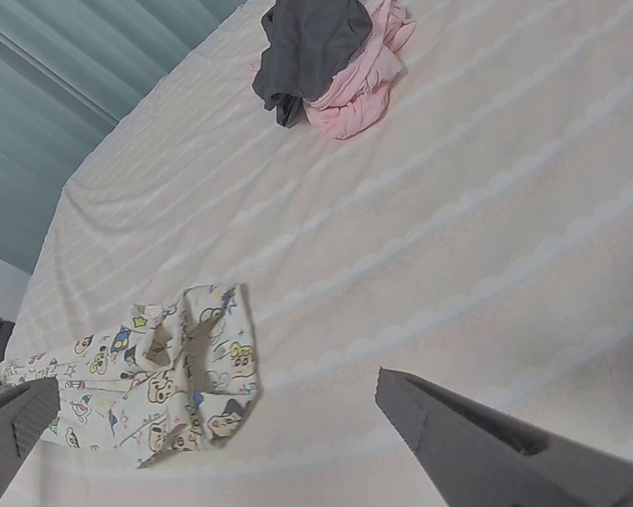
- Depth reading at the spot at (352, 245)? Give it in cm. A rough figure will do. Write numbers in words.
- Thirty-six centimetres.
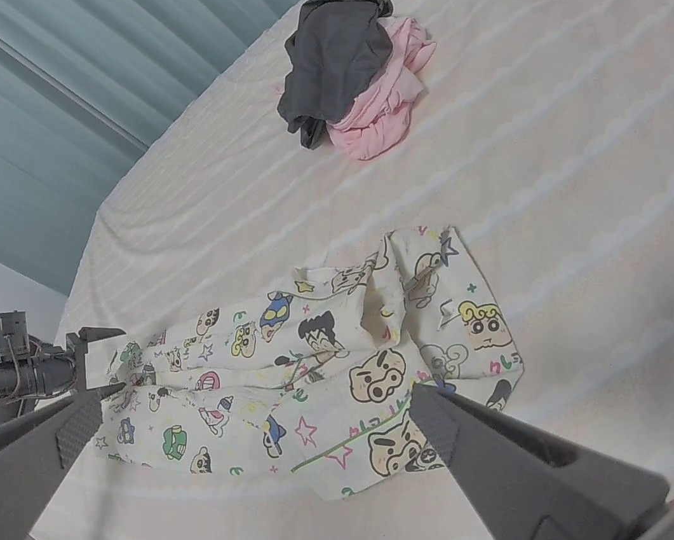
- Depth reading at the spot at (54, 378)? Give it in cm. A rough figure will do. Write numbers in words.
- Thirty-six centimetres.
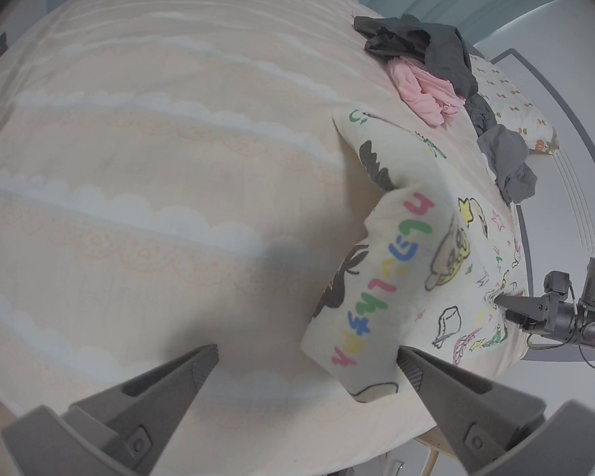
- Depth reading at the spot at (441, 238)? Give it in cm. A rough figure will do. Write numbers in words.
- Six centimetres.
